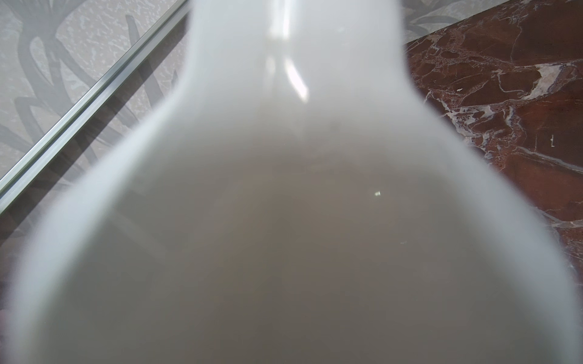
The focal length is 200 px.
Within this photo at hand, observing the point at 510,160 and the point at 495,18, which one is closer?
the point at 510,160

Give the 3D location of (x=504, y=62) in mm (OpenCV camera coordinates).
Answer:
(347, -180, 331)

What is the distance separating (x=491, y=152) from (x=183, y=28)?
736mm

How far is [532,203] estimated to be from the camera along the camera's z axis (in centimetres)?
22.9

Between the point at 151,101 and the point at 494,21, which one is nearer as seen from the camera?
the point at 494,21

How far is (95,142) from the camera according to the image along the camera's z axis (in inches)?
17.48

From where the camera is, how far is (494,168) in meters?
0.27

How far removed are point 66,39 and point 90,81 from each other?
7.8 centimetres

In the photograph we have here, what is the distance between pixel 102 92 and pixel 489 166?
694mm

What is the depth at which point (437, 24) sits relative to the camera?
49.6 centimetres

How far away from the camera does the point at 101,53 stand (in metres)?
0.45

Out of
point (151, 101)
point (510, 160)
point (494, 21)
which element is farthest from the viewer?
point (151, 101)

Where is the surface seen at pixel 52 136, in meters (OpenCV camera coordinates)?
(-0.441, -0.077, 0.378)

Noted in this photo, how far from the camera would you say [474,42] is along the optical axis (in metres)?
0.39

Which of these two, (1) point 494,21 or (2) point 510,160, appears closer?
(2) point 510,160

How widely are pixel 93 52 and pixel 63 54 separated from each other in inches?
1.89

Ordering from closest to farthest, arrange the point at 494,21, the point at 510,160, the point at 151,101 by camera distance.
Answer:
the point at 510,160 < the point at 494,21 < the point at 151,101

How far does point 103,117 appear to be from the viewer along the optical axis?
0.46 m

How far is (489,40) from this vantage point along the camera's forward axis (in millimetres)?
369

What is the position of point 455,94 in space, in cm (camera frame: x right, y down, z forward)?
(28.7, -14.0, 35.4)

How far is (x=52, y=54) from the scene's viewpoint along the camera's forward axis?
0.40m

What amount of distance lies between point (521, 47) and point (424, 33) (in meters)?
0.24

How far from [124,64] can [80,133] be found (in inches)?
6.62
